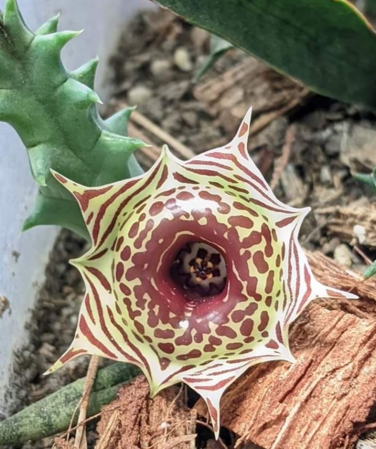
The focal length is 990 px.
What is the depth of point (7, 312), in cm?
16.2
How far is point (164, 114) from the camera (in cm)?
20.4
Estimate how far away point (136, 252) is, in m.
0.144
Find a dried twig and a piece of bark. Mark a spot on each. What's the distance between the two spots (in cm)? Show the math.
Dried twig: at (159, 133), depth ≈ 19.8 cm
Piece of bark: at (250, 93), depth ≈ 19.7 cm
Difference across the image ≈ 2.0 cm
Depth difference = 19.8 - 19.7 = 0.1 cm
Distance = √(difference across the image² + depth difference²) = √(2.0² + 0.1²) = 2.0 cm
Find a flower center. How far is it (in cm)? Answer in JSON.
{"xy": [199, 270], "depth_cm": 15.4}
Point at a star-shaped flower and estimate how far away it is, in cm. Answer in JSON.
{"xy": [192, 271], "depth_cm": 15.4}
